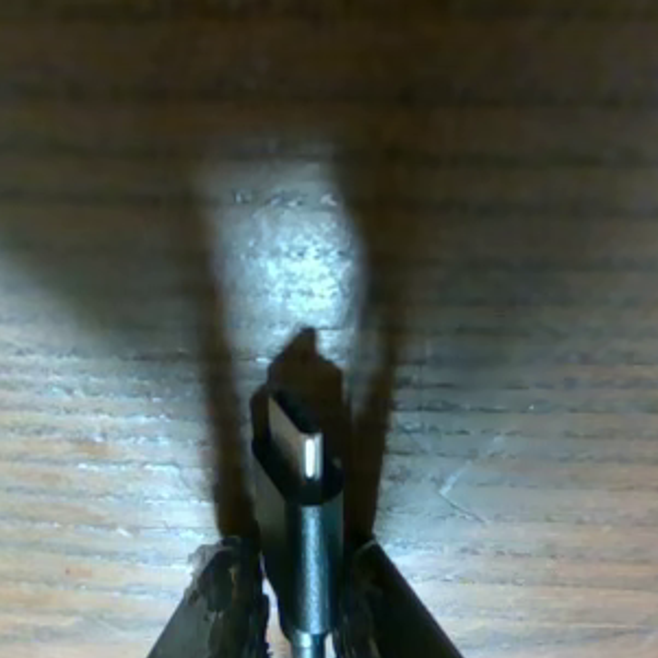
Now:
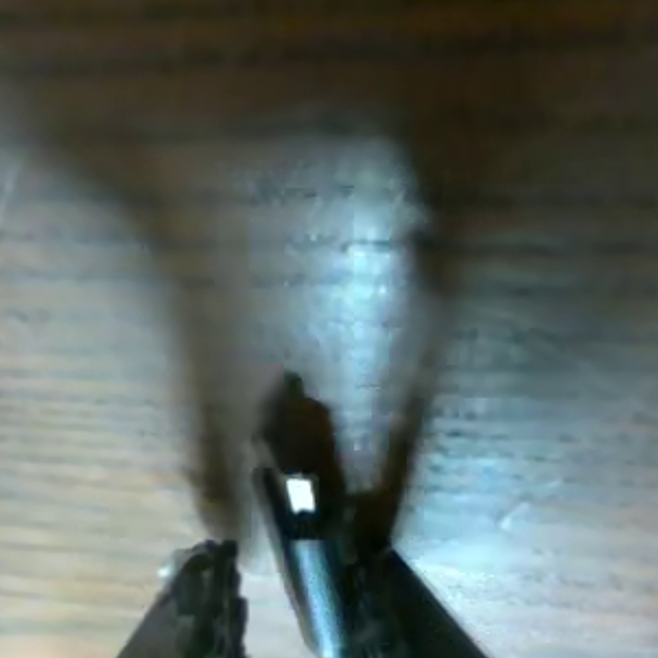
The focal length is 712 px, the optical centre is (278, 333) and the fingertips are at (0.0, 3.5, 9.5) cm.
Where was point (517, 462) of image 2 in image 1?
[463, 414]
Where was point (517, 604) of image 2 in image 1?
[452, 582]
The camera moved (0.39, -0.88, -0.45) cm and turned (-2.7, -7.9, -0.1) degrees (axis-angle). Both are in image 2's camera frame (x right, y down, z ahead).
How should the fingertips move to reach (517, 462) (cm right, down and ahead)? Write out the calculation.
Match in image 1: (463, 414)
Lens distortion: small
Without the rotation = (463, 414) rotated by (2.7, 7.9, 0.1) degrees = (571, 384)
Parallax in y = 384 − 462 = -78 px
Pixels from centre = 384 − 333 = 51 px
Depth = (focal length × move down − pixels from centre × move ahead) ÷ parallax = (712 × (-0.88) − 51 × (-0.45)) ÷ (-78) = (-626.56 − (-22.95)) ÷ (-78) = -603.61 ÷ (-78) = 7.7 cm
Right of the camera = (x − centre x) × depth ÷ focal length = (517 − 278) × 7.7 ÷ 712 = 2.6 cm
Down from the camera = (y − centre y) × depth ÷ focal length = (462 − 333) × 7.7 ÷ 712 = 1.4 cm
From the fingertips = (right, down, depth) − fingertips = (2.6, 1.4, 7.7) − (0.0, 3.5, 9.5) = (2.6, -2.1, -1.8) cm
Would the fingertips close on that exact spot? no
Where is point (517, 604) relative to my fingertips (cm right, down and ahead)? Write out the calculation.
Match in image 1: (452, 582)
Lens distortion: small
Without the rotation = (452, 582) rotated by (2.7, 7.9, 0.1) degrees = (556, 555)
Parallax in y = 555 − 604 = -49 px
Pixels from centre = 555 − 333 = 222 px
Depth = (focal length × move down − pixels from centre × move ahead) ÷ parallax = (712 × (-0.88) − 222 × (-0.45)) ÷ (-49) = (-626.56 − (-99.9)) ÷ (-49) = -526.66 ÷ (-49) = 10.7 cm
Right of the camera = (x − centre x) × depth ÷ focal length = (517 − 278) × 10.7 ÷ 712 = 3.6 cm
Down from the camera = (y − centre y) × depth ÷ focal length = (604 − 333) × 10.7 ÷ 712 = 4.1 cm
From the fingertips = (right, down, depth) − fingertips = (3.6, 4.1, 10.7) − (0.0, 3.5, 9.5) = (3.6, 0.6, 1.2) cm
Would the fingertips close on that exact spot? maybe
